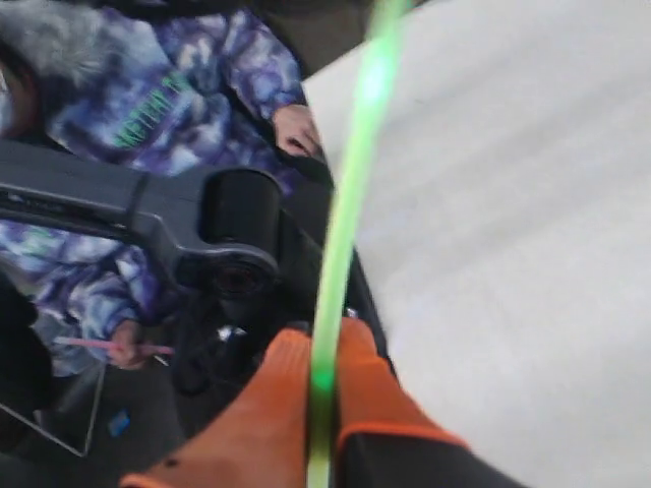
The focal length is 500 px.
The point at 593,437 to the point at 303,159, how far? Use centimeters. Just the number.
79.1

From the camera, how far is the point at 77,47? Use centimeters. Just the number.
82.2

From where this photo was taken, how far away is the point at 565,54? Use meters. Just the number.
0.546

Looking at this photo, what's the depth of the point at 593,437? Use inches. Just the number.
12.6

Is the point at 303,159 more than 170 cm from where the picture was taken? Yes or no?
No

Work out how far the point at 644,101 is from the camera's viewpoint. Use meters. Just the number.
0.455

